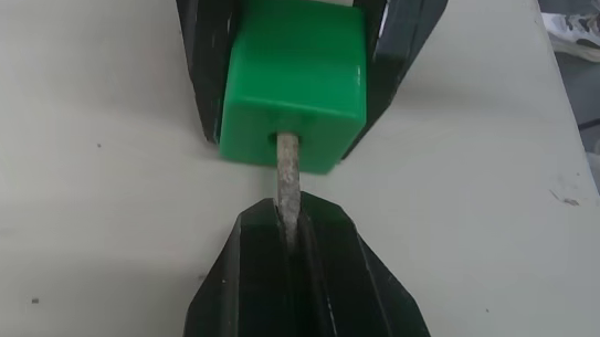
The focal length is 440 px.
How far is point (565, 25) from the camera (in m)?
0.95
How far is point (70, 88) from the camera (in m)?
0.10
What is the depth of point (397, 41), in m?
0.08
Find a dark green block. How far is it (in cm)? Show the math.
Location: (295, 83)
Endpoints: (228, 74), (366, 94)
Size in the image = √((366 − 228)² + (94 − 74)²) = 139 px
Physical size ≈ 2.6 cm
Distance from the camera = focal length × physical size / size in the image = 440 × 2.6 / 139 = 8.2 cm
